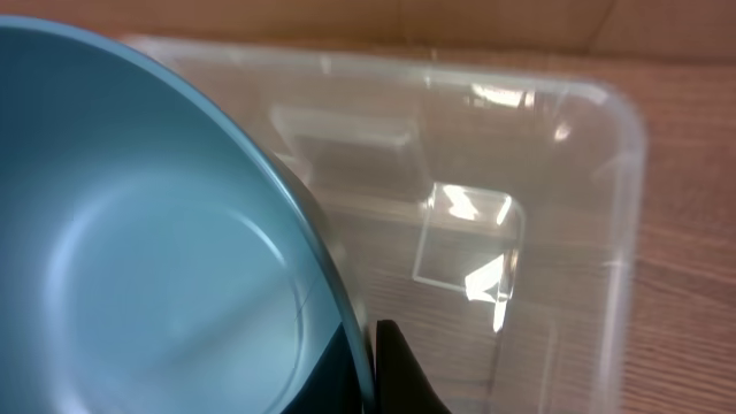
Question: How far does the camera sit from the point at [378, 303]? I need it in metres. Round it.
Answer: Looks like 0.28 m.

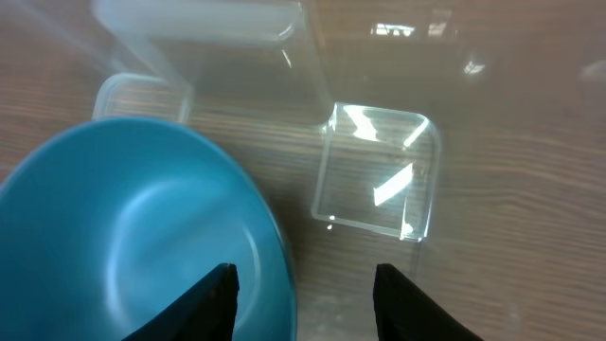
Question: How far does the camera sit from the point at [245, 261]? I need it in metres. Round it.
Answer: Looks like 0.19 m.

